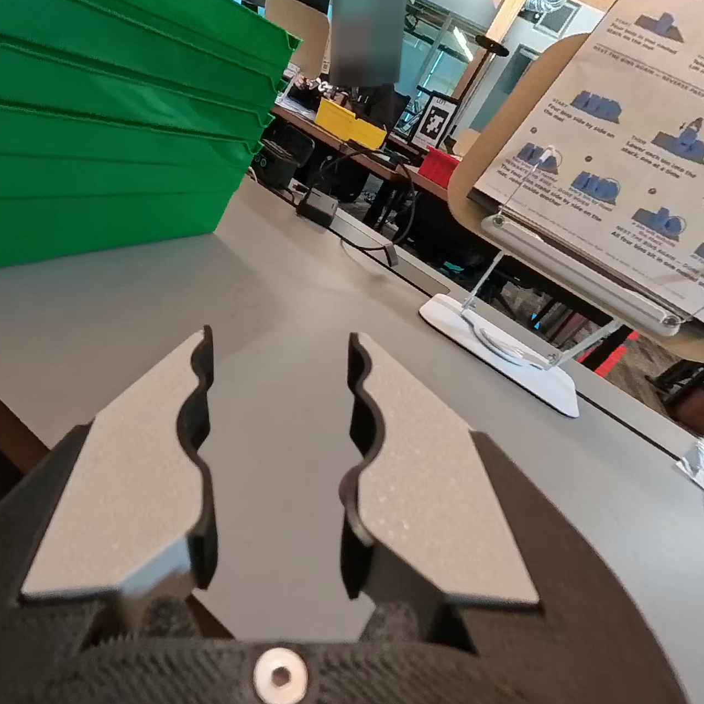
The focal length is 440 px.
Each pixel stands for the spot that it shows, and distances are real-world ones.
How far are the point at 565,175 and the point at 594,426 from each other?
29.0 cm

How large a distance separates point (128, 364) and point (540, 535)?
24.0 cm

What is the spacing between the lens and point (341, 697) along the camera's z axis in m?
0.047

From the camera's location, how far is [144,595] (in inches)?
2.32

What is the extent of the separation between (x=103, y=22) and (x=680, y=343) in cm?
55.9

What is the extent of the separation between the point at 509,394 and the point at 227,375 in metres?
0.353

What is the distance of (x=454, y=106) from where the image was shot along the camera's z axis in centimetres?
269.7

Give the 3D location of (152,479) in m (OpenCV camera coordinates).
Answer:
(-0.036, 0.023, 0.074)

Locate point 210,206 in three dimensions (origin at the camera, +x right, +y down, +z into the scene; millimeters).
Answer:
(-146, -144, 432)

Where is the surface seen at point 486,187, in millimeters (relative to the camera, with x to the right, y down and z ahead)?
(139, -177, 526)

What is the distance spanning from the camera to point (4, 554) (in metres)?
0.058

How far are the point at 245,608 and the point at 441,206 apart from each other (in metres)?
1.982

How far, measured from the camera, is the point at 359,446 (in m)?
0.113

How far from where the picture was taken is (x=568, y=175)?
52.0cm

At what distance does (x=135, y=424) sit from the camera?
0.085 metres

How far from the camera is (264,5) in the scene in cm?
192.0

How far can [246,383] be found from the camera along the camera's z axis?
0.296 meters
